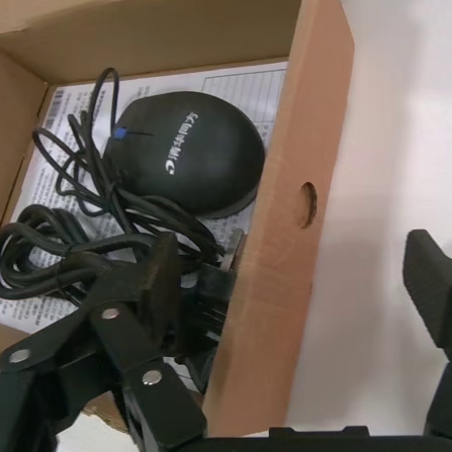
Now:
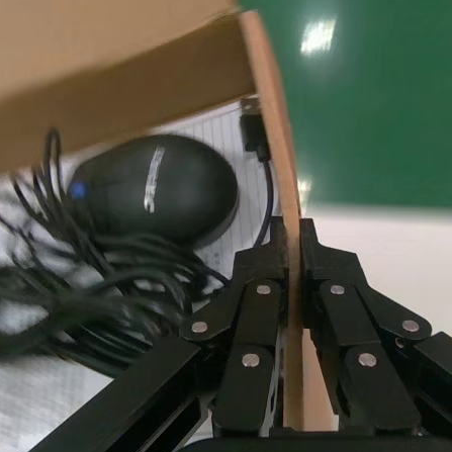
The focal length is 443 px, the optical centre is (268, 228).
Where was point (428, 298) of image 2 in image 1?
out of view
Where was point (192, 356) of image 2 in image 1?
on the gripper
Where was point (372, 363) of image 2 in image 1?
on the gripper
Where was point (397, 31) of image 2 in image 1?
out of view
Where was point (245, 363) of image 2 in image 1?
on the gripper
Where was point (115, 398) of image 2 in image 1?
on the gripper
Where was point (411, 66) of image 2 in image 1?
out of view
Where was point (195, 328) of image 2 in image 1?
on the gripper
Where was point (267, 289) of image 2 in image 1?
on the gripper
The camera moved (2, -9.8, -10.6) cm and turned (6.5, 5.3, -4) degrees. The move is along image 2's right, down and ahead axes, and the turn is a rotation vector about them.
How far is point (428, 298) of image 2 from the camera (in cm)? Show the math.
In image 1: out of view, so can't triangulate
Depth by eye ≈ 28.3 cm
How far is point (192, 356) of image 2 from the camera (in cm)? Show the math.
In image 1: it moves with the camera, so can't triangulate
Depth by eye ≈ 9.2 cm
